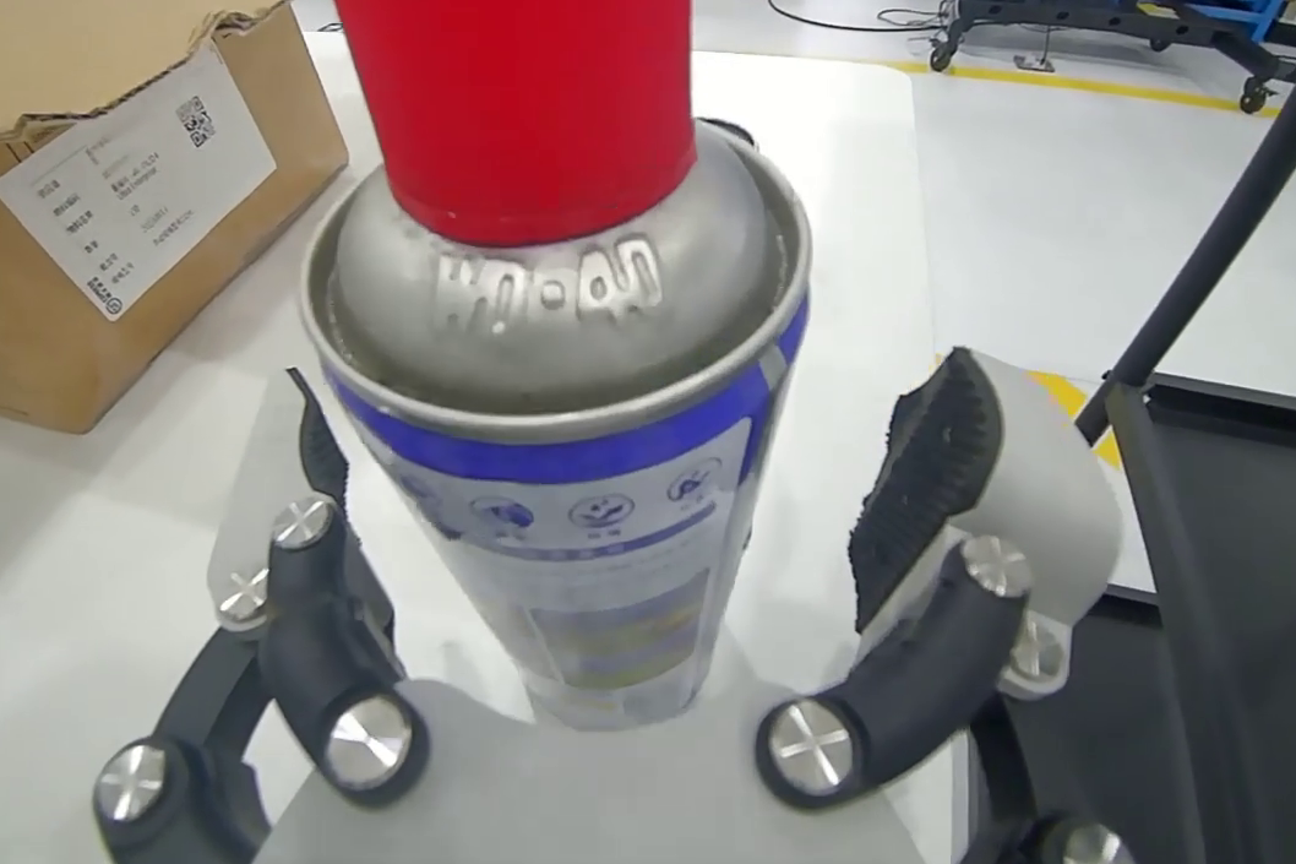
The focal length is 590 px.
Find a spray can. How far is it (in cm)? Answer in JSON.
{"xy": [557, 313], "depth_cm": 6.0}
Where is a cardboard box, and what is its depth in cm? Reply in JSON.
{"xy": [79, 147], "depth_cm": 22.6}
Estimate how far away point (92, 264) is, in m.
0.238
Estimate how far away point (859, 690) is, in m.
0.063
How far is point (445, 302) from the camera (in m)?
0.063
